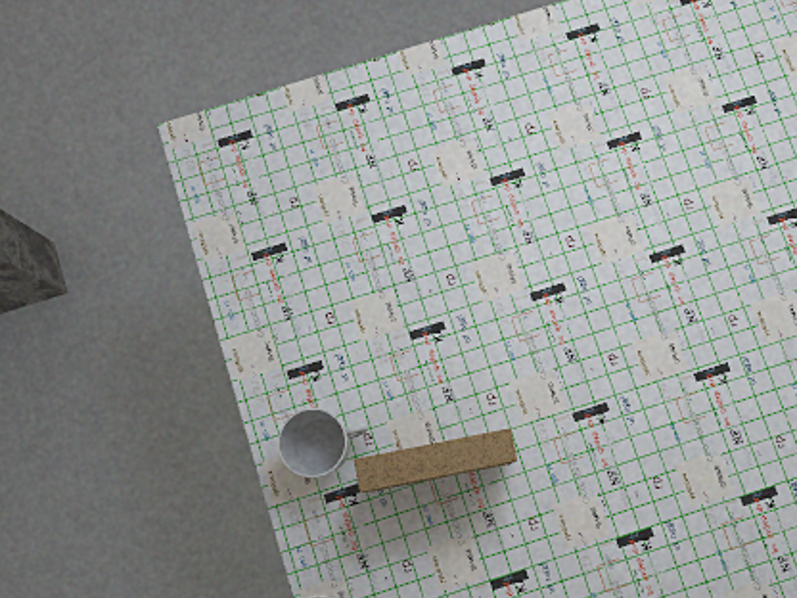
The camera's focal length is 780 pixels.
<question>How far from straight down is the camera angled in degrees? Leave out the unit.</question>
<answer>14</answer>
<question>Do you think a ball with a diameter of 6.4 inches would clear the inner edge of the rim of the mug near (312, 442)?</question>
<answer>no</answer>
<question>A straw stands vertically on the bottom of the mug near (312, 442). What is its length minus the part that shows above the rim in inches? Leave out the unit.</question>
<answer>3.2</answer>
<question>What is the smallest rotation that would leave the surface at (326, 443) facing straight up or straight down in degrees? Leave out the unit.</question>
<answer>0</answer>
